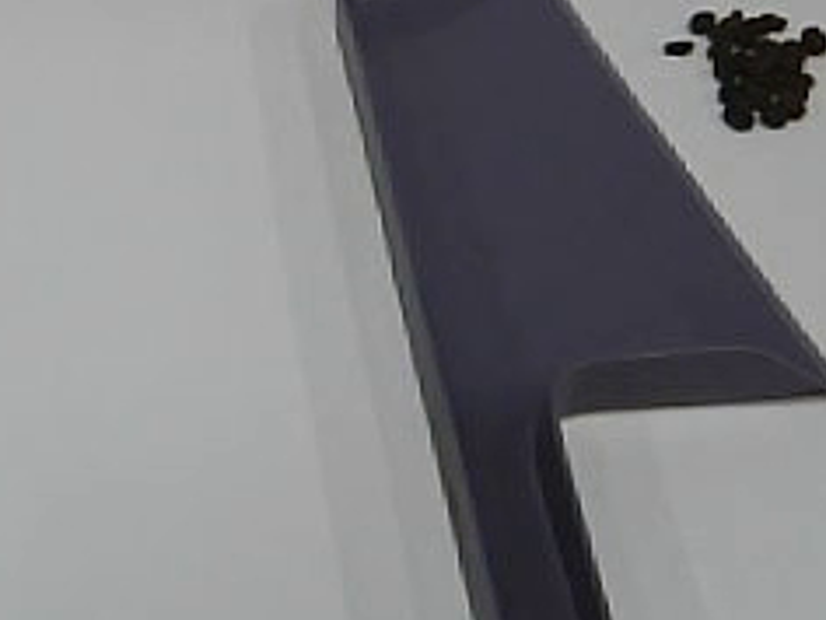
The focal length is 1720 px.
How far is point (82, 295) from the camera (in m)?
0.510
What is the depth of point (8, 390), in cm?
48.5
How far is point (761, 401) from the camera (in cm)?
47.9
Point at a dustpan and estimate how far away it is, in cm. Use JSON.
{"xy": [558, 274], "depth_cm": 51.1}
